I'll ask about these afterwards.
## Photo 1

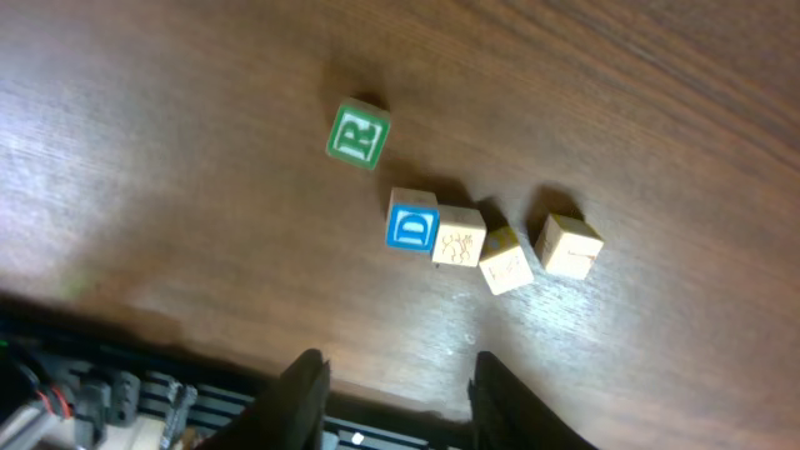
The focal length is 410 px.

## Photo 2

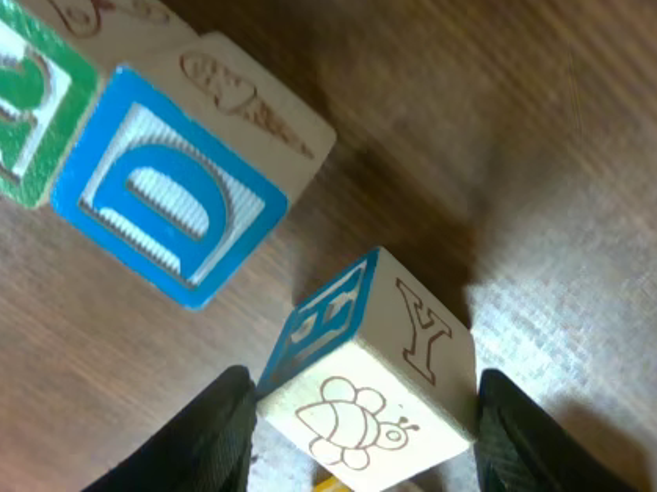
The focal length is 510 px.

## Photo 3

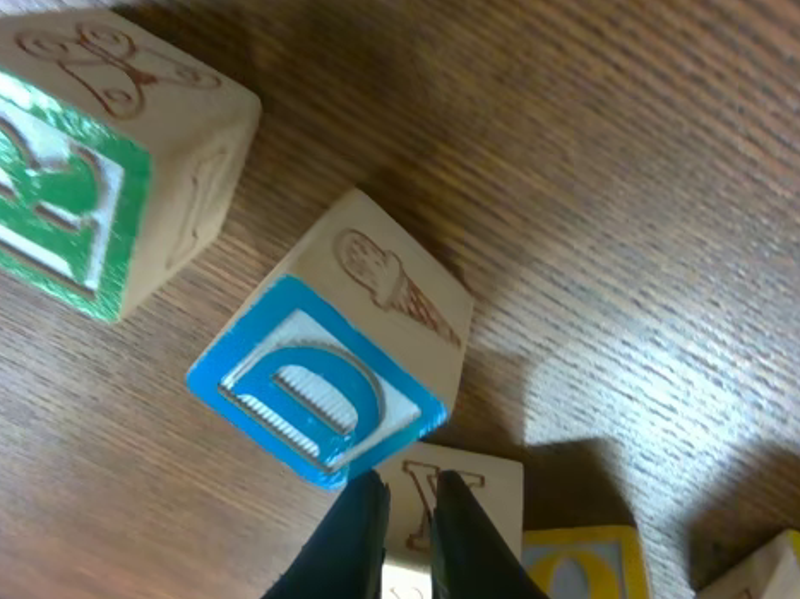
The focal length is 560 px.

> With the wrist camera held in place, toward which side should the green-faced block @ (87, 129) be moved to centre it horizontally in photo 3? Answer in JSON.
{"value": "right"}
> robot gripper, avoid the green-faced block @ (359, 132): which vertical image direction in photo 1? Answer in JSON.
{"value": "down"}
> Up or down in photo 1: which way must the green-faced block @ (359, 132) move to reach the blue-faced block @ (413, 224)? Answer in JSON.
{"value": "down"}
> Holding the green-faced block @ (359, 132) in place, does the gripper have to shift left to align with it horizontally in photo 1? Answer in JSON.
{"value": true}
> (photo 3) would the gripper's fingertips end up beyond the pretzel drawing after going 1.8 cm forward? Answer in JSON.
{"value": true}
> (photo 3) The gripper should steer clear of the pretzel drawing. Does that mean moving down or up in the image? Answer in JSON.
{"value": "down"}
